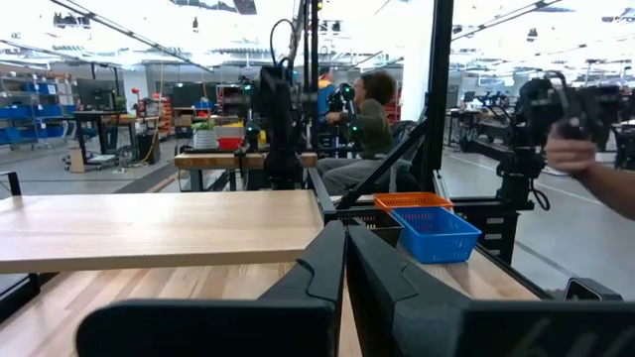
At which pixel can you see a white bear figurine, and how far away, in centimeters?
I don't see any white bear figurine in this image.
